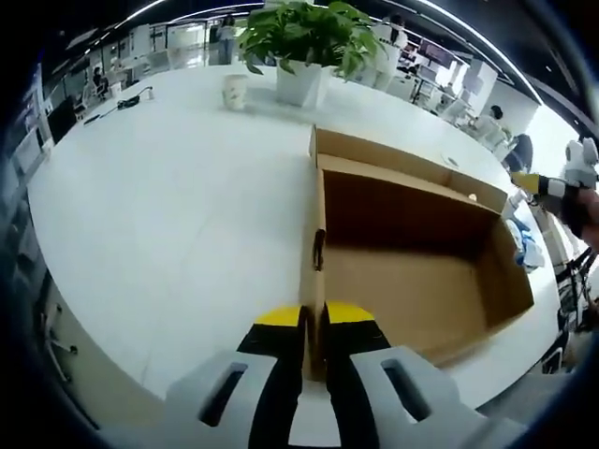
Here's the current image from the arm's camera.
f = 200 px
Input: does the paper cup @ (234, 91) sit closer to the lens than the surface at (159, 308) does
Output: No.
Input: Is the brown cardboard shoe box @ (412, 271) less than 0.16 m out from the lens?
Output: No.
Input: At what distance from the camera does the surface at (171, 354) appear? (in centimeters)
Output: 11.7
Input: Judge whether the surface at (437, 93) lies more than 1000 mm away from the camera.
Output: Yes.
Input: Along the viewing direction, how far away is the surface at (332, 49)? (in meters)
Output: 0.322
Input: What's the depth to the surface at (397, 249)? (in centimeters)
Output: 21.8
